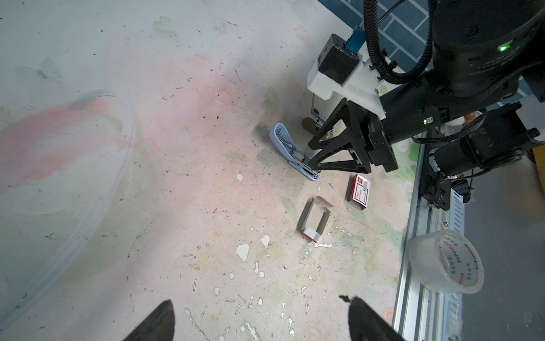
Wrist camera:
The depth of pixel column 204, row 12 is 0.414 m.
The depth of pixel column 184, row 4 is 0.404 m.
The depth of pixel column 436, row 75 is 0.200 m.
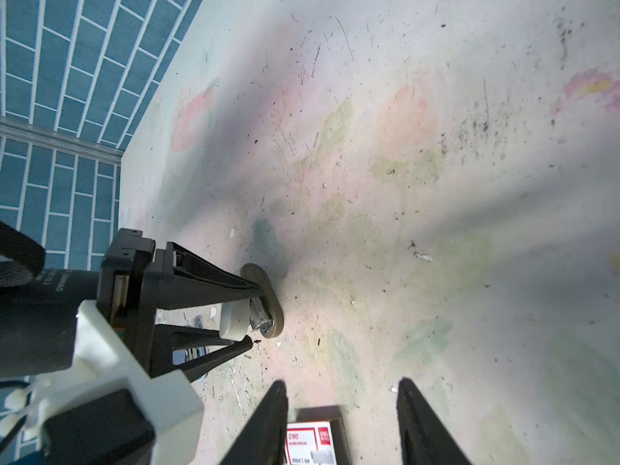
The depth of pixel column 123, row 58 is 0.596 m.
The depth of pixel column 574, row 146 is 0.106 m.
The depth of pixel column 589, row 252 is 0.098 m.
